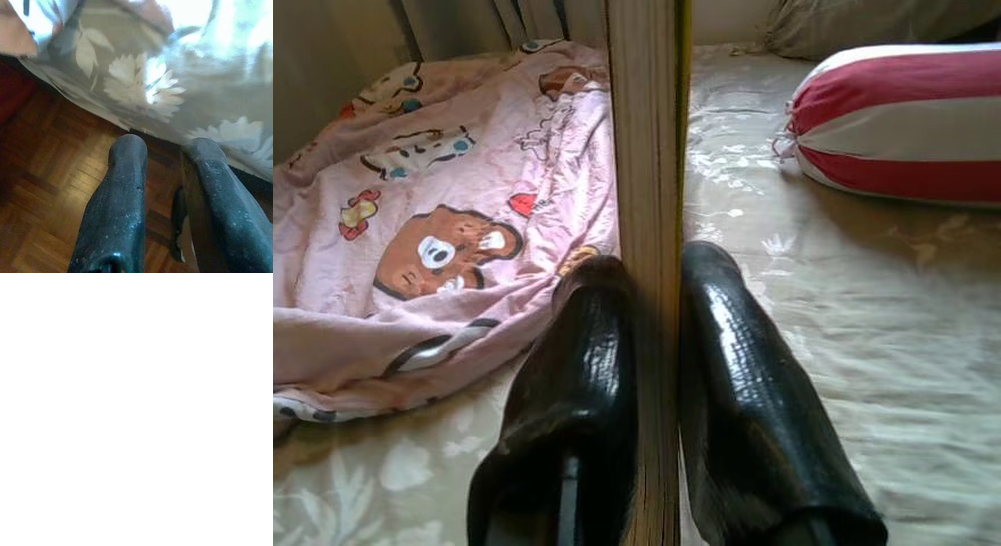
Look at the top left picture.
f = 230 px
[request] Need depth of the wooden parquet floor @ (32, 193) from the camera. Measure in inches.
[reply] 28.4
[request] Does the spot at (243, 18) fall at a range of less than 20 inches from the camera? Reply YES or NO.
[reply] YES
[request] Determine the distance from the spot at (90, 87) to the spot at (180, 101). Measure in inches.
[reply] 6.1
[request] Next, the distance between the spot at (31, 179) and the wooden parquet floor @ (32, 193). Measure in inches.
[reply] 1.7
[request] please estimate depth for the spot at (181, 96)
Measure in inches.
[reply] 10.7
